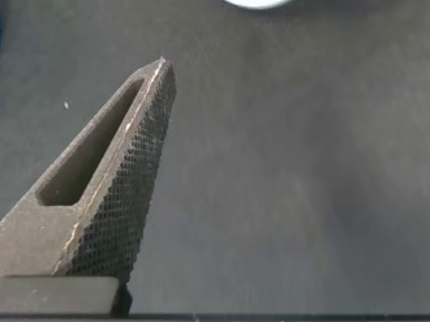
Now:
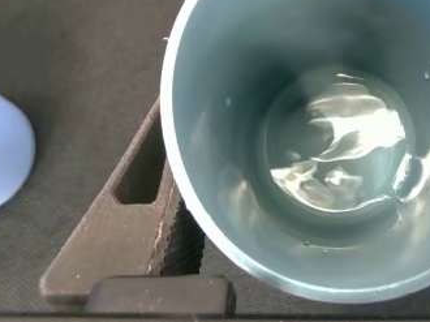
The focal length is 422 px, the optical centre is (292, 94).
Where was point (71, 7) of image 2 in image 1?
out of view
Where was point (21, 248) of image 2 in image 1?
[9, 96]
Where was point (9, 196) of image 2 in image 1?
out of view
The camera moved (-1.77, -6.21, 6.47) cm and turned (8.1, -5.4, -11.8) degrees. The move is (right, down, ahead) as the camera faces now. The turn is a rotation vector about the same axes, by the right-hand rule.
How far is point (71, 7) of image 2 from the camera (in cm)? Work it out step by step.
Same point in image 1: out of view, so can't triangulate
Depth by eye ~ 20.6 cm
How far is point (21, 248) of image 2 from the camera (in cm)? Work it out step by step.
Same point in image 1: (9, 96)
Lens distortion: small
With the camera's turn undone = (9, 96) rotated by (-8.1, 5.4, 11.8) degrees = (62, 103)
Disparity in y = 103 - 248 = -145 px
Pixels from centre = 103 - 94 = 9 px
Depth = (focal length * move down - pixels from centre * move ahead) / disparity = (422 * (-6.21) - 9 * 6.47) / (-145) = (-2620.62 - 58.23) / (-145) = -2678.85 / (-145) = 18.5 cm
